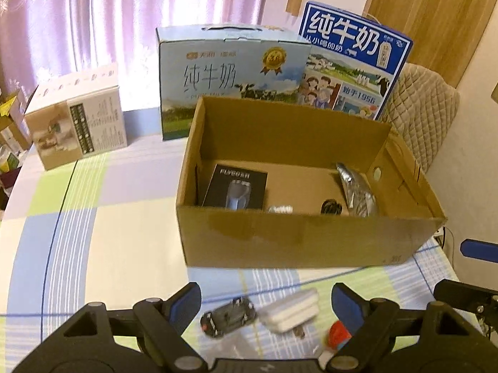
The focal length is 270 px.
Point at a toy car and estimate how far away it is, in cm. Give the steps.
Pixel: (228, 316)
Endpoints: (222, 305), (234, 331)
Span in the image = √((234 - 222)² + (331 - 305)²) = 29 px
Real span ≈ 3.3 cm
Depth = focal length × real span / span in the image = 270 × 3.3 / 29 = 30.7 cm
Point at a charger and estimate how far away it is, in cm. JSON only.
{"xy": [292, 310], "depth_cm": 26.7}
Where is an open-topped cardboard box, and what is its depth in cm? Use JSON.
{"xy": [302, 238], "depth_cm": 29.0}
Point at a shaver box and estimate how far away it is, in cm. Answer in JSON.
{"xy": [235, 186], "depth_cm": 37.0}
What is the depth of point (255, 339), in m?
0.30
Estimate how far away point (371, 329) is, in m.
0.08
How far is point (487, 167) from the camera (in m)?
0.65
